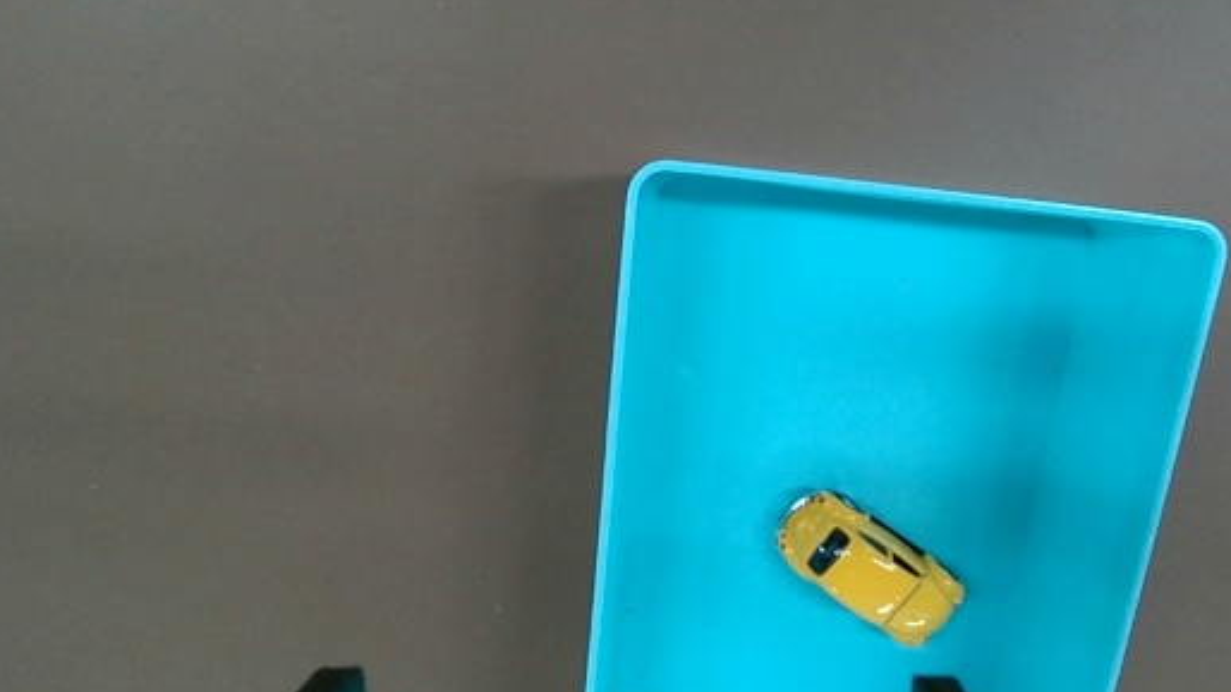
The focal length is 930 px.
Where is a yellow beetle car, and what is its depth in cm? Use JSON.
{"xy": [868, 571], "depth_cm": 47.9}
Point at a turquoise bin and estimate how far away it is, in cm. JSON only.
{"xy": [894, 329], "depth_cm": 48.2}
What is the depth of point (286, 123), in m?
0.447
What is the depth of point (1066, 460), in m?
0.482
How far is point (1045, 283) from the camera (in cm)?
47.8
